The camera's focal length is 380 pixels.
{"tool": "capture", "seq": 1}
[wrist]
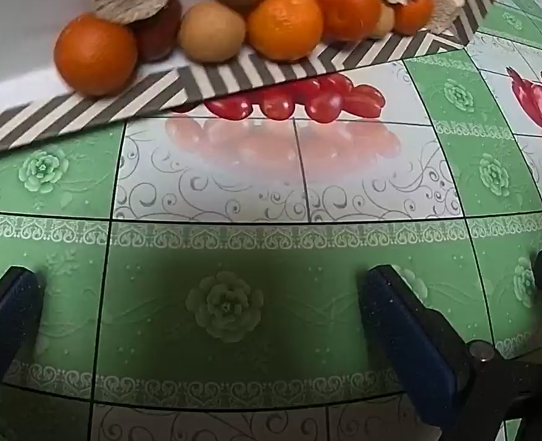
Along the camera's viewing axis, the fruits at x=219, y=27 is 13.2cm out.
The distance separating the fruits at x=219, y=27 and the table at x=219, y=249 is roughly 8.4cm.
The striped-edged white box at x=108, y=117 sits 13.2cm from the camera.
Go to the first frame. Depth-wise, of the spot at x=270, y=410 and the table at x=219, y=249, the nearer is the spot at x=270, y=410.
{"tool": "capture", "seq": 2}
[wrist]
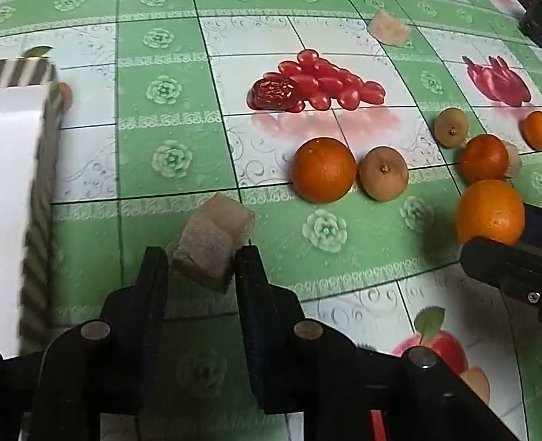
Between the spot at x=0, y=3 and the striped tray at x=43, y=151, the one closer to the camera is the striped tray at x=43, y=151.
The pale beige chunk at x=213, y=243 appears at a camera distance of 10.9cm.
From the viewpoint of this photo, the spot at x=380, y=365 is 8.2cm away.
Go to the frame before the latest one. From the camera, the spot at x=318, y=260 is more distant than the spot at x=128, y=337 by 2.2cm.
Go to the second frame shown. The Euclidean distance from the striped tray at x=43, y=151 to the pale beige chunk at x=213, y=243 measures 9.2cm.
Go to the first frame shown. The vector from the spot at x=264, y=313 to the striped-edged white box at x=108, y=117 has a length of 9.2cm.
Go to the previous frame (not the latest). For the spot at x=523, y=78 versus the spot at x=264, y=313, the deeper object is the spot at x=523, y=78.
